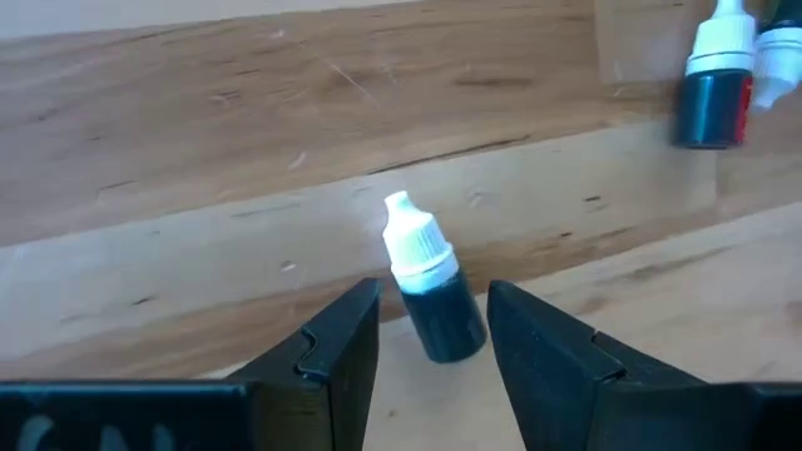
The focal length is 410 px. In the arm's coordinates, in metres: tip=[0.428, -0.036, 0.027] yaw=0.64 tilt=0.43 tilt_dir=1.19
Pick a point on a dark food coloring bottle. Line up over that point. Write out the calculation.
Dark food coloring bottle: at (431, 297)
Going straight down, the gripper lands at: (441, 299)
Offset right in the image ≈ -0.003 m
Offset up in the image ≈ 0.001 m
Image right, in the arm's axes = (cos(yaw), sin(yaw)) = (cos(0.64), sin(0.64)) = (0.802, 0.597)
Image up, in the arm's axes = (-sin(yaw), cos(yaw)) = (-0.597, 0.802)
Move = offset right × image right + offset up × image up = -0.003 × (0.802, 0.597) + 0.001 × (-0.597, 0.802) = (-0.003, -0.001) m
New position = tip + move = (0.428, -0.036) + (-0.003, -0.001) = (0.425, -0.037) m
Length of the move = √((-0.003)² + (-0.001)²) = 0.003 m
Already lined up (within 0.02 m)? 0.003 < 0.02, so yes
